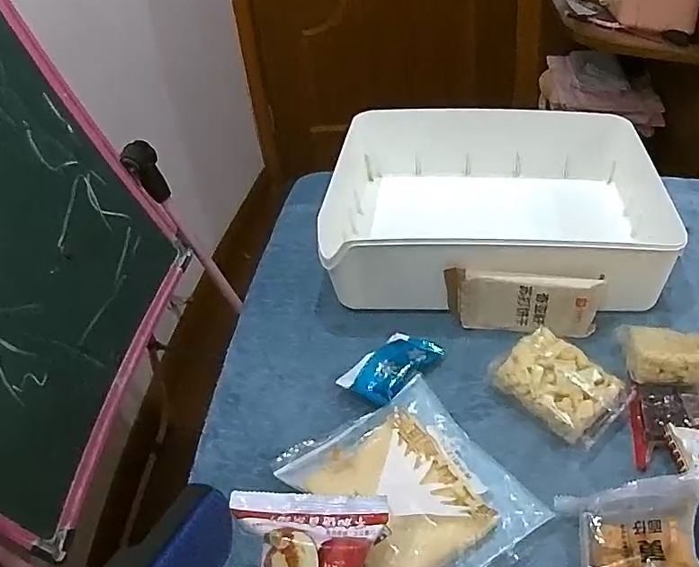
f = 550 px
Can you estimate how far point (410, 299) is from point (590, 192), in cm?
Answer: 28.3 cm
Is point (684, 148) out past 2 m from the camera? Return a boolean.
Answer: false
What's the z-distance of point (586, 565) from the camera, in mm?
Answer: 277 mm
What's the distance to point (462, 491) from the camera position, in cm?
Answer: 33.8 cm
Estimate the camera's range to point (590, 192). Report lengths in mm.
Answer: 600 mm
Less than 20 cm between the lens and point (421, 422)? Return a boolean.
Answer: false
